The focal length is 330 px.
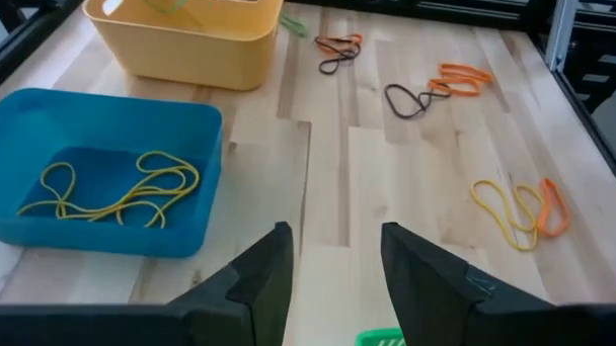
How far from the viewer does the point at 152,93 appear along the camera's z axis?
39.1cm

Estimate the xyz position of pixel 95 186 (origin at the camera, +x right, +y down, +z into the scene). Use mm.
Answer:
(-199, 13, 306)

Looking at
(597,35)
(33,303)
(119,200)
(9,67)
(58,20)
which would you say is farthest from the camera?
(597,35)

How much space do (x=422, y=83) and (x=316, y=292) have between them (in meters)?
0.327

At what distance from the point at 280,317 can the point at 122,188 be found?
0.283m

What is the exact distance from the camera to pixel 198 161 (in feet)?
1.091

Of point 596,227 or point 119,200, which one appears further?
point 596,227

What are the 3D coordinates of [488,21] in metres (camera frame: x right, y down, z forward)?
(0.311, -0.261, 0.563)

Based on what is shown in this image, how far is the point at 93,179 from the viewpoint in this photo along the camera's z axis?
310 mm

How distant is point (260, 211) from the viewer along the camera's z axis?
0.310 metres

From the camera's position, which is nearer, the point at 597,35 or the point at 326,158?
the point at 326,158

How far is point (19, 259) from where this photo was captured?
0.858 ft

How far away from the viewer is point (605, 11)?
0.599 m

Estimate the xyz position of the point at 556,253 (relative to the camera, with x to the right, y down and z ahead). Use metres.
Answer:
(0.241, 0.078, 0.313)

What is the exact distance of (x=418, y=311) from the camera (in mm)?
78

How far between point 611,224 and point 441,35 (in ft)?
1.164

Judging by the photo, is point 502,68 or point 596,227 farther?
point 502,68

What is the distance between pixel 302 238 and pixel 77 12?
47.3 cm

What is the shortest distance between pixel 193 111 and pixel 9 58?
27.3 centimetres

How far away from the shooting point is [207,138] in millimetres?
317

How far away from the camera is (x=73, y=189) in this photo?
30.2 cm

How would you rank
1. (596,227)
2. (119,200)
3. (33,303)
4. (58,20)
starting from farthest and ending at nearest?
(58,20)
(596,227)
(119,200)
(33,303)

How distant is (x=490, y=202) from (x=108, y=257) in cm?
36.7
